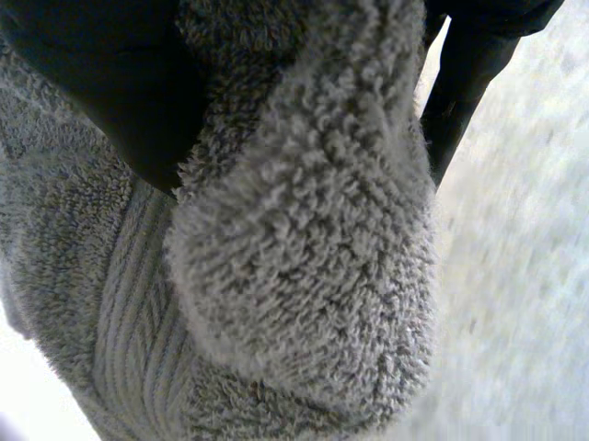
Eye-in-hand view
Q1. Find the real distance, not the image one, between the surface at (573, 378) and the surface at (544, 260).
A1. 5.8 in

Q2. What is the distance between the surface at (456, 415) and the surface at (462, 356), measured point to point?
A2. 2.7 in

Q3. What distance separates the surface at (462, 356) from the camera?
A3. 17.4 in

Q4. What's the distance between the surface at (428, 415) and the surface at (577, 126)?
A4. 18.2 in

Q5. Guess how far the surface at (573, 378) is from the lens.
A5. 17.5 in

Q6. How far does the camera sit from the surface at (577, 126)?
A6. 20.8 in

